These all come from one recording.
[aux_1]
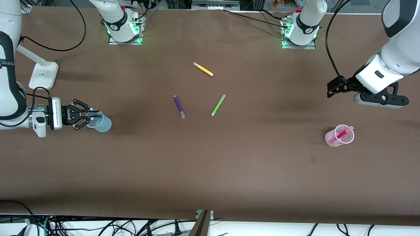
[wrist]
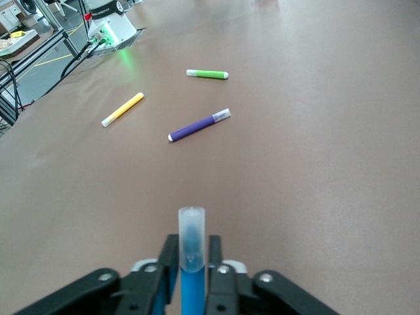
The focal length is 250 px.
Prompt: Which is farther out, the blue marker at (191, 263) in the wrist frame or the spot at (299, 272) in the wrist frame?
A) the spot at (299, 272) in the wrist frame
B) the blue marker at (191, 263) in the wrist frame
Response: A

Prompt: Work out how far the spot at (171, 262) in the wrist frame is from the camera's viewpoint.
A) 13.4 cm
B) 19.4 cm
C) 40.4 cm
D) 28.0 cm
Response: A

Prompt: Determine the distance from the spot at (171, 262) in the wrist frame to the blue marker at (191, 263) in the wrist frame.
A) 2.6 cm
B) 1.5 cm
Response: B

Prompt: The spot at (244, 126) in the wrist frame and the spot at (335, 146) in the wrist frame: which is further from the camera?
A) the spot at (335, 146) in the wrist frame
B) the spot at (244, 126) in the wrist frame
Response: B

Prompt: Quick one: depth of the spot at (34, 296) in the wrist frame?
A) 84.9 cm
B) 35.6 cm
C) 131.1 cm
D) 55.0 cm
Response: B

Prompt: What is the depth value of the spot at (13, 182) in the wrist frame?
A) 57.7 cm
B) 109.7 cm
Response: A

